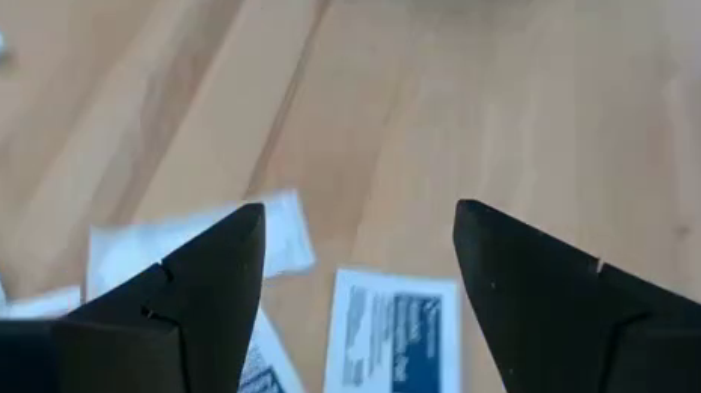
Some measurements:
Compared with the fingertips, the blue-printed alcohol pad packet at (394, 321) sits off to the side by 2.1 cm right.
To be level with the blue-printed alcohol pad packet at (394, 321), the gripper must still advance 5.8 cm.
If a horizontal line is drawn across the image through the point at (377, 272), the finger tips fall above it.
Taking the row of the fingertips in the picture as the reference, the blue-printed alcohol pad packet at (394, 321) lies below it.
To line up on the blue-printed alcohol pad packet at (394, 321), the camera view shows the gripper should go down.
